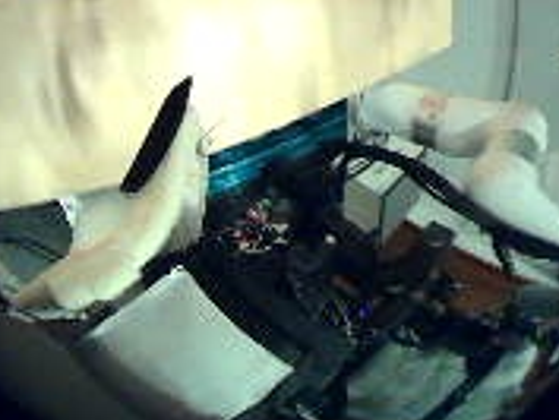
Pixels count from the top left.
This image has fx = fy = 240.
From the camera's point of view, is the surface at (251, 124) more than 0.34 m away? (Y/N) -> N
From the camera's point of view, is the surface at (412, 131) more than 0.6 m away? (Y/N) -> N
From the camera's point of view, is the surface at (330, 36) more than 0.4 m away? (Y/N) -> N
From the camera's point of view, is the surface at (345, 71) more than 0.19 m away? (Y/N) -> Y
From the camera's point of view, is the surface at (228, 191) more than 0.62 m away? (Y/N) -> N
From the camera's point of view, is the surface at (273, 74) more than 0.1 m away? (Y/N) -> Y
